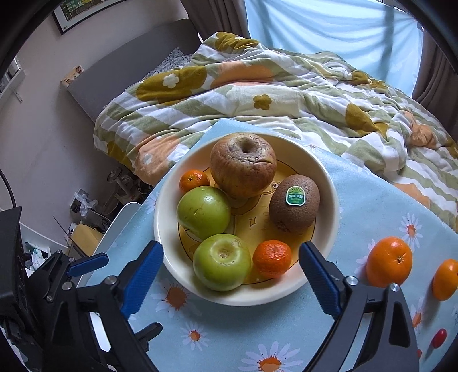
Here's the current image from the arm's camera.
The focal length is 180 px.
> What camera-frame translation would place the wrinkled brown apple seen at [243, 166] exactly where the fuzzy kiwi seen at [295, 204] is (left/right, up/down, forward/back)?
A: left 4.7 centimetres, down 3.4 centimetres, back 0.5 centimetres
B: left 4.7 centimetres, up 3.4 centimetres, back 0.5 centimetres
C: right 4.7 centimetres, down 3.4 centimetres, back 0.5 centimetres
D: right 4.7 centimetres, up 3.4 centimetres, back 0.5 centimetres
C
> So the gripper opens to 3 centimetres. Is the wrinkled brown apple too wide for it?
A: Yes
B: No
A
